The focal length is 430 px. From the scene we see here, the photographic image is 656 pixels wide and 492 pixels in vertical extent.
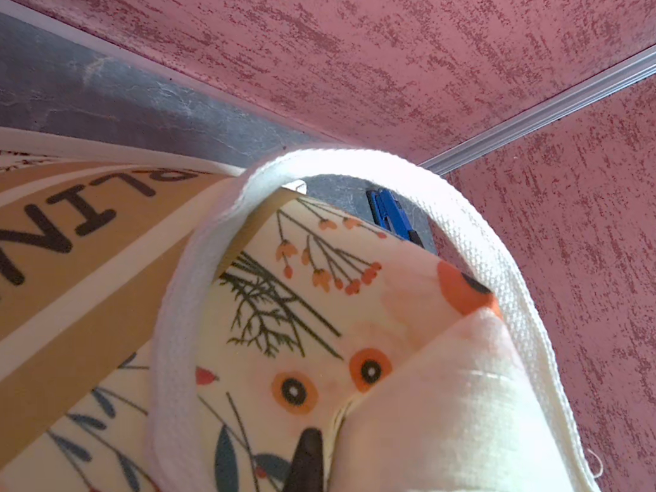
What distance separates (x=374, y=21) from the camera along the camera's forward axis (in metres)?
0.47

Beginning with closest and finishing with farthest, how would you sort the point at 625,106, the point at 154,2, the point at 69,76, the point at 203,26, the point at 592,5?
the point at 69,76 → the point at 154,2 → the point at 203,26 → the point at 592,5 → the point at 625,106

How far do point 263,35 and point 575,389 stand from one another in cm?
77.7

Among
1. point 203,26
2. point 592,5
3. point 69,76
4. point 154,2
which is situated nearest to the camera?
point 69,76

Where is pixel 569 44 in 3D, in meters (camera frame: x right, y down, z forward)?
(0.372, -0.291, 0.626)

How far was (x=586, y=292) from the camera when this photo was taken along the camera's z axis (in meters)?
0.79

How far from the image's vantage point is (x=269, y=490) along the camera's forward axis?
0.16 metres

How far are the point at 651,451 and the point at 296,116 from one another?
778 millimetres

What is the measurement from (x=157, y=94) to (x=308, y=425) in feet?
1.21

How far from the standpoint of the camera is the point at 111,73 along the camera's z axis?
15.36 inches

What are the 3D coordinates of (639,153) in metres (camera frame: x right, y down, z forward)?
(0.557, -0.156, 0.739)

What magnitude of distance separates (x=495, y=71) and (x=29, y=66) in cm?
60.5

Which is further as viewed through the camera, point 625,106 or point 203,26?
point 625,106

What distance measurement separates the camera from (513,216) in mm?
863

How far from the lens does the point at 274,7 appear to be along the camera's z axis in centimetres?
42.3

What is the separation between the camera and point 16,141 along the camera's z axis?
30.0cm

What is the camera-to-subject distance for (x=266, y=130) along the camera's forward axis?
55.5cm

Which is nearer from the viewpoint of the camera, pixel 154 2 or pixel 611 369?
pixel 154 2

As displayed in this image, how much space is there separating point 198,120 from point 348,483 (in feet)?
1.45

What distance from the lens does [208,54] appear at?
46.8cm

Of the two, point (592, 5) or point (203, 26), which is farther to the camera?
point (592, 5)

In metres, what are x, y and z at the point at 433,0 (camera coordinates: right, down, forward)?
(0.120, -0.262, 0.462)

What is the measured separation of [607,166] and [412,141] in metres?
0.36
